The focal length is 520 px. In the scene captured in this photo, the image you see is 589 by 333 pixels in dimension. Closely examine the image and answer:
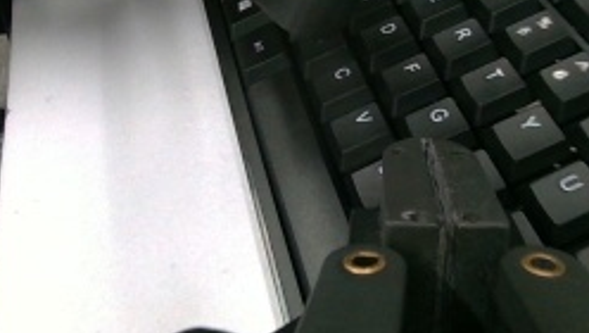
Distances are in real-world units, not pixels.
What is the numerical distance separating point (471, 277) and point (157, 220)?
12.4 cm

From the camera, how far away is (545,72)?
0.130 meters

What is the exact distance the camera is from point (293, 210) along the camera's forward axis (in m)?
0.140

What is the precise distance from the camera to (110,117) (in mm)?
207

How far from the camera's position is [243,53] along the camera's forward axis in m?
0.178

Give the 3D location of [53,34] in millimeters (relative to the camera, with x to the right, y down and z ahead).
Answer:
(-108, -60, 249)

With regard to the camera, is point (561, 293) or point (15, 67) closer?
point (561, 293)

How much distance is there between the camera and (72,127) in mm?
212

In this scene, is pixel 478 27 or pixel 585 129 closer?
pixel 585 129

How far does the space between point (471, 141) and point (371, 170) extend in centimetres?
2.8

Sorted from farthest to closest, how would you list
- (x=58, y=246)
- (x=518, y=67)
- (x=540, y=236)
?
(x=58, y=246) > (x=518, y=67) > (x=540, y=236)

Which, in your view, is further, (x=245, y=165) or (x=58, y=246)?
(x=58, y=246)

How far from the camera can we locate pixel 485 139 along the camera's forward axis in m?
0.131

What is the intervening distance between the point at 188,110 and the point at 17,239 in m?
0.070

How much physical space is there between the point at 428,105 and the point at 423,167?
0.063 metres

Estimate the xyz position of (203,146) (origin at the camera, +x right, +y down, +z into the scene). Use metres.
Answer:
(-0.031, -0.007, 0.184)

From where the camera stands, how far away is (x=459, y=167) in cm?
8.1

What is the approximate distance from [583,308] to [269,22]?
147mm

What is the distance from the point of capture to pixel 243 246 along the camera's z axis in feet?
0.520

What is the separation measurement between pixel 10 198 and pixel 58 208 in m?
0.023

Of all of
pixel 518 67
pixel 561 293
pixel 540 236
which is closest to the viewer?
pixel 561 293

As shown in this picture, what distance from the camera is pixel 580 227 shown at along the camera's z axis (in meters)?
0.109

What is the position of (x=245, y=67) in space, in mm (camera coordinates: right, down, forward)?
(-15, -33, 174)
